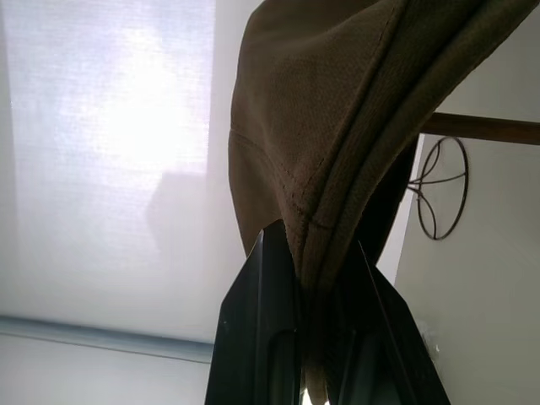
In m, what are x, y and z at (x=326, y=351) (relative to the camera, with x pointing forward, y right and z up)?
(0.070, 0.012, -0.031)

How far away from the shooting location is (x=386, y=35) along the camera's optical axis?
0.190 ft

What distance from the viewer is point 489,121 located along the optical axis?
17.1 cm

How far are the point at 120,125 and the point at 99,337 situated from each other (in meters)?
0.612

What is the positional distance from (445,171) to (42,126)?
0.888 meters

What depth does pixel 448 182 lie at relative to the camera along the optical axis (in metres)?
0.501

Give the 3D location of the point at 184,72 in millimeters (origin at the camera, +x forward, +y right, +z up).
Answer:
(736, -189, 298)

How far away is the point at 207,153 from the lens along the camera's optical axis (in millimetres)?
785

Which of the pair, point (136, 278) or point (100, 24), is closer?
point (100, 24)

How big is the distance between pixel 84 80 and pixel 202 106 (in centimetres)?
28.4

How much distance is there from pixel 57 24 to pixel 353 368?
937 millimetres

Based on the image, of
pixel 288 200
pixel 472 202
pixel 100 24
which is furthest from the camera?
pixel 100 24

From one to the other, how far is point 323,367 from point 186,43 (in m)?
0.779

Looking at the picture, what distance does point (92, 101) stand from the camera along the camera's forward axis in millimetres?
773

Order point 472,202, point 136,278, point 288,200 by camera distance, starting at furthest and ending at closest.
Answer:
point 136,278 > point 472,202 > point 288,200

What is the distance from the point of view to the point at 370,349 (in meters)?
0.061

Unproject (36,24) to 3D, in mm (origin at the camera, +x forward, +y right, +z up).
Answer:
(737, -523, 408)

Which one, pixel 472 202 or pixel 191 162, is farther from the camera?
pixel 191 162

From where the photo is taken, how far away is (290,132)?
0.260ft

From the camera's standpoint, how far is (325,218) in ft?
0.202

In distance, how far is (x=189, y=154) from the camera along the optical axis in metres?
0.789

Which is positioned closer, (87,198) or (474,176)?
(474,176)

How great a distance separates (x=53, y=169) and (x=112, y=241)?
23.3 centimetres
